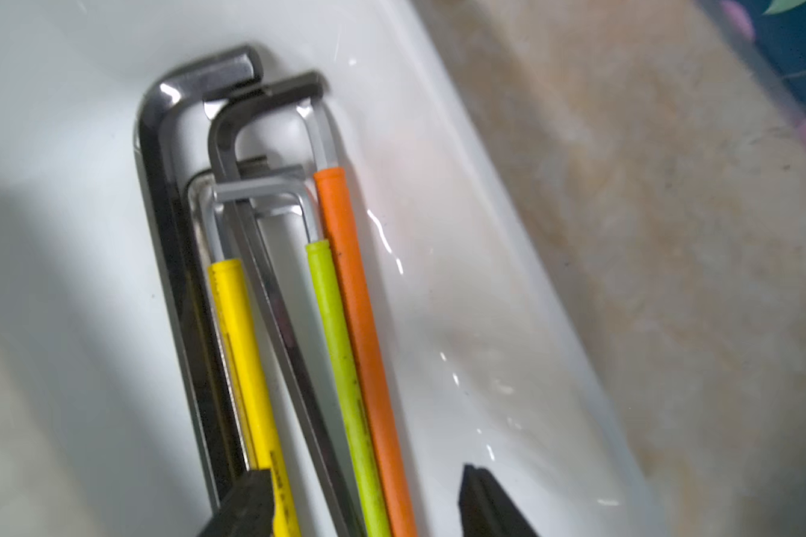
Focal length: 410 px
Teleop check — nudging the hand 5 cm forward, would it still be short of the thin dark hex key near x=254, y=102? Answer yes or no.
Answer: yes
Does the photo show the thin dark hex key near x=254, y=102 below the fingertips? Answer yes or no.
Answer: no
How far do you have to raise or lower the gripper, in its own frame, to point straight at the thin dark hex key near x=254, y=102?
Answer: 72 mm up
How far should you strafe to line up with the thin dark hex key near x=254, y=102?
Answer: 33 mm left
